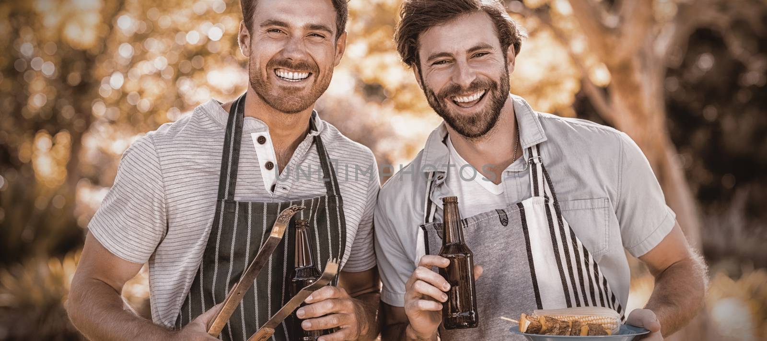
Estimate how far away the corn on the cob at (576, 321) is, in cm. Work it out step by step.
Endpoints: (518, 321), (621, 321)
True span: about 31.3 cm
Span in the image = 621 - 518 = 103 px
Focal length: about 690 px
Distance = focal length * true span / span in the image = 690 * 31.3 / 103 = 209.7 cm
